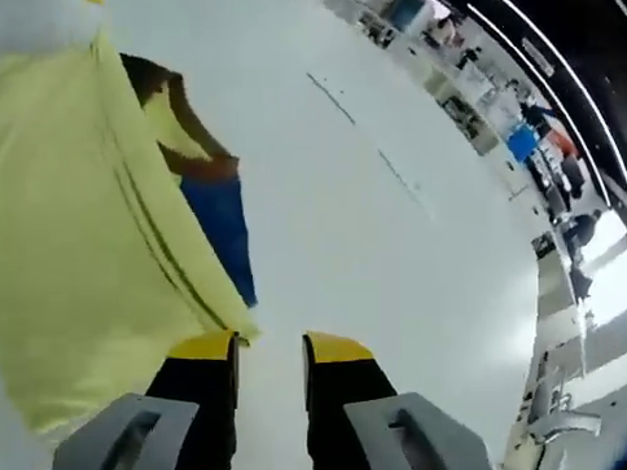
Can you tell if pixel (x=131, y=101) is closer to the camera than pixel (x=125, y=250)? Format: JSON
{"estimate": false}

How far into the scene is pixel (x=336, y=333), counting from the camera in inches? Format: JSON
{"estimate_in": 8.1}

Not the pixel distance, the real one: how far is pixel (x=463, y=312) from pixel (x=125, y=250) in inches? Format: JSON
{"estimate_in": 14.7}

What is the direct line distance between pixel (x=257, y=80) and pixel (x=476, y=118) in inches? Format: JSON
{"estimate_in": 181.7}

